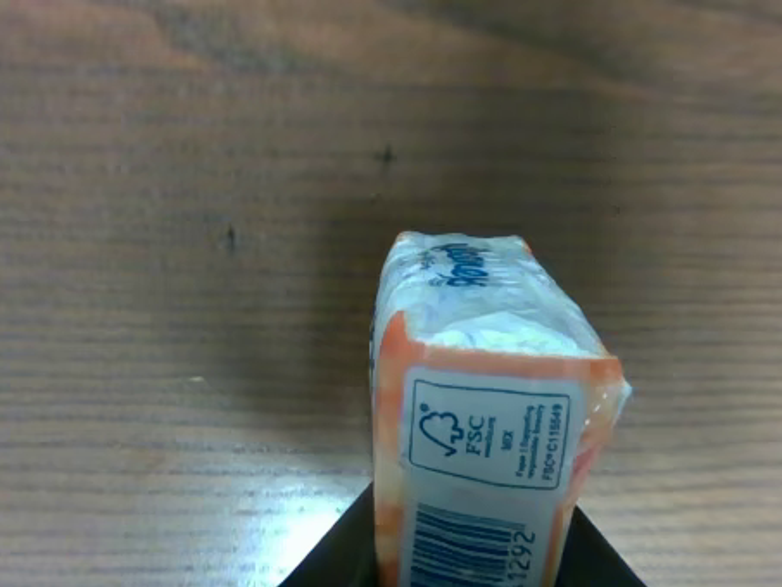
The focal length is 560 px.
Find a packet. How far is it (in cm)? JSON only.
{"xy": [499, 387], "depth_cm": 5.8}
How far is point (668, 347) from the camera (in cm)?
13.5
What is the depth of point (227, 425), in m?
0.126
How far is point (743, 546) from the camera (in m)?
0.140
